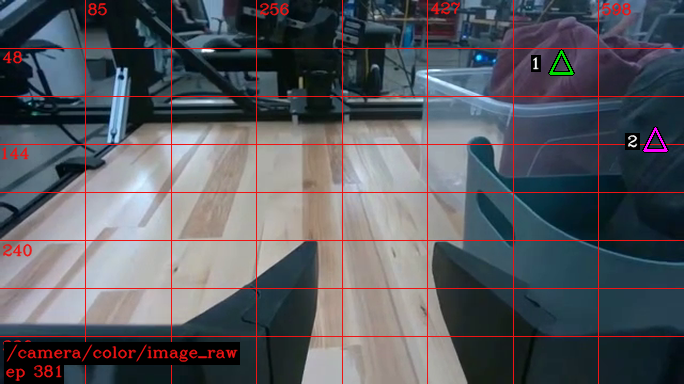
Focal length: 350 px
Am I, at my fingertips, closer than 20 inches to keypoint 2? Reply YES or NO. YES.
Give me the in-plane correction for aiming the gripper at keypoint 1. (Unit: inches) Go 8.5 inches to the right and 2.3 inches up.
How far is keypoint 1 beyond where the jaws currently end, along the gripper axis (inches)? 11.4 inches or so.
